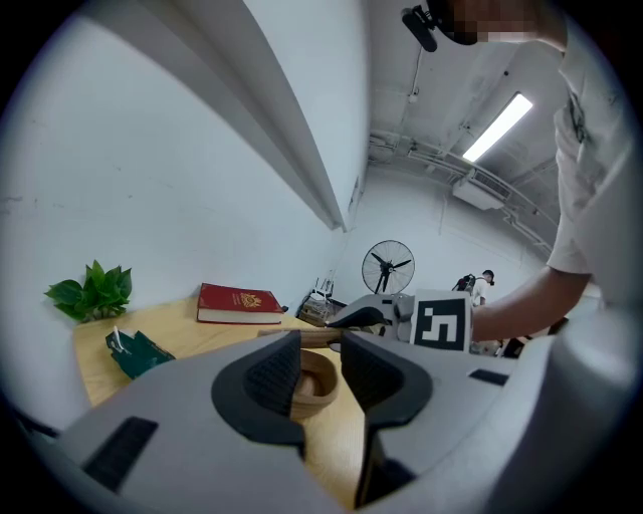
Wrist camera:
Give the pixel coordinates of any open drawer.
I don't see any open drawer in this image.
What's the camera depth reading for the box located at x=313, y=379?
Approx. 0.30 m
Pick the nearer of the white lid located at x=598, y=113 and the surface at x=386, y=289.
I can't answer that: there isn't a white lid in the photo.
